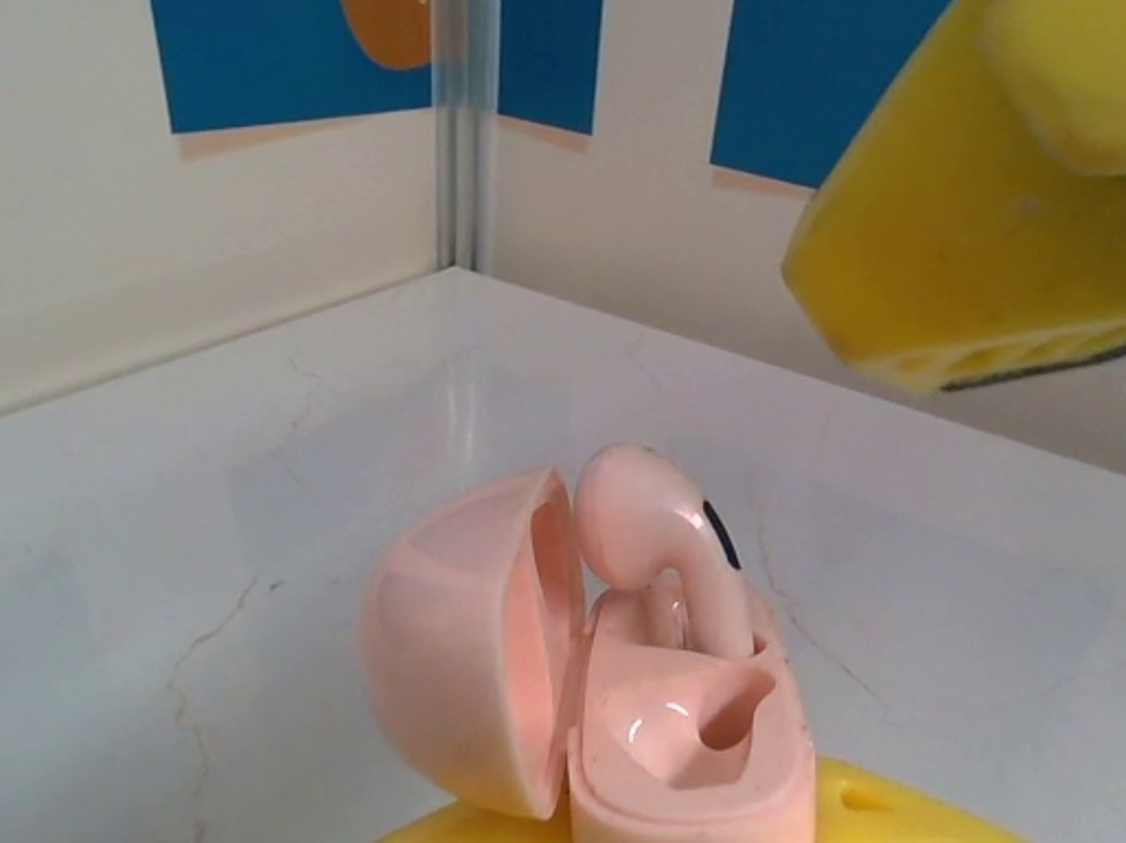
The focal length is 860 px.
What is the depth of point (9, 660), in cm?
32.7
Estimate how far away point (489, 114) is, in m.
0.761
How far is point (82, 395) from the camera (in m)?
0.499
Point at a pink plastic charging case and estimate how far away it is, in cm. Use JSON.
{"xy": [686, 754], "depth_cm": 7.7}
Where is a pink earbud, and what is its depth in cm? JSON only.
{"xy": [647, 524], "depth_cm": 8.4}
